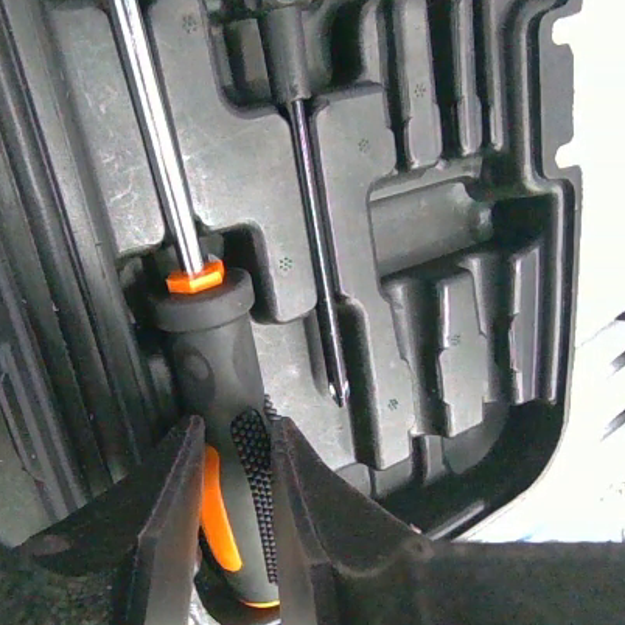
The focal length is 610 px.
Ignoring sideways offset, the thin shaft at (302, 137) is ahead of the fingertips along the approach axis by 0.05m.
To center on the thin shaft at (302, 137), the arm must translate right.
The camera sees the screwdriver at (202, 314) at a depth of 0.13m.
